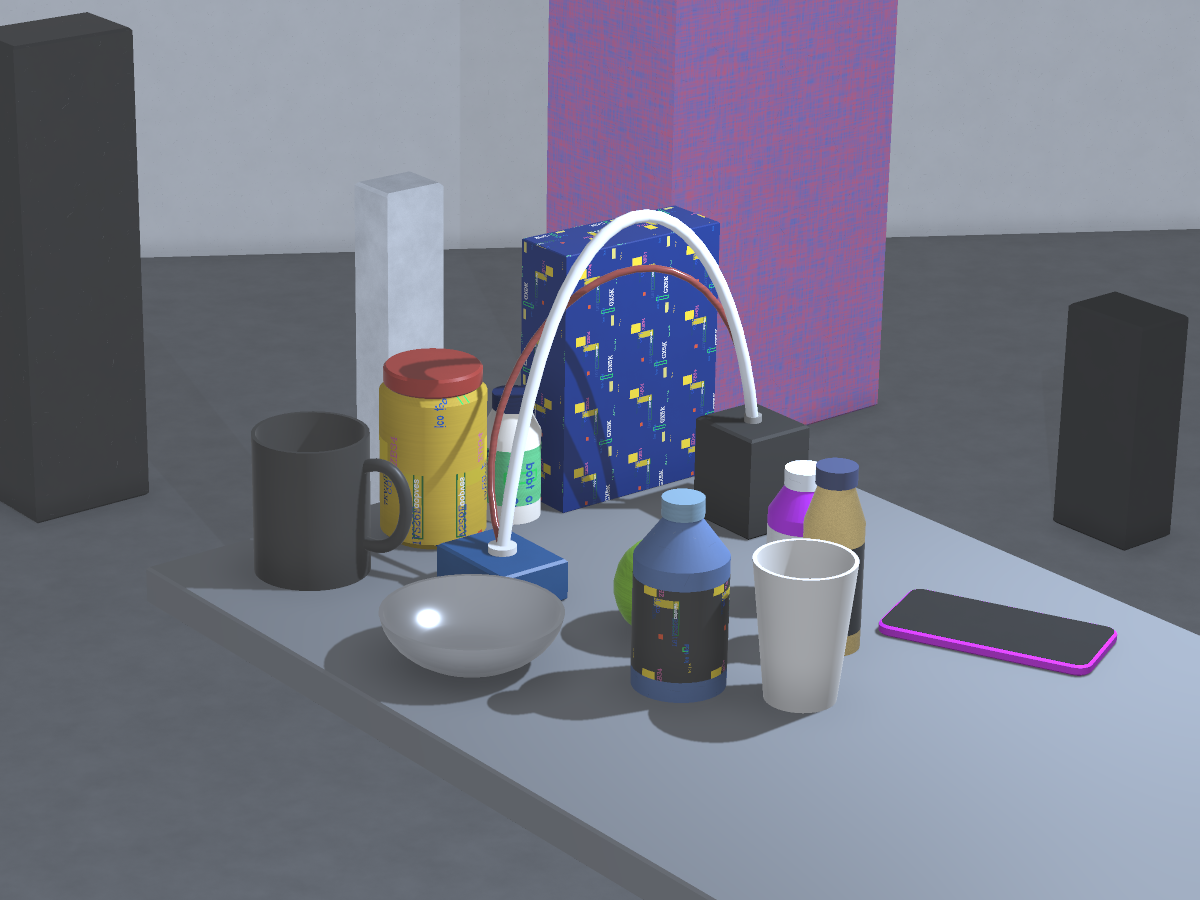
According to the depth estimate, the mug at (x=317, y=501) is 2.38 metres from the camera.
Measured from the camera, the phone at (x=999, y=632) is 2.34 metres away.
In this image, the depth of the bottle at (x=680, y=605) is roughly 2.21 metres.
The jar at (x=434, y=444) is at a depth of 2.45 metres.
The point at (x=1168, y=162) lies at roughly 6.12 metres from the camera.
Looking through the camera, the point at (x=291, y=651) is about 2.31 metres away.
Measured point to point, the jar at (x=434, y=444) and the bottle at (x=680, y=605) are 0.31 metres apart.
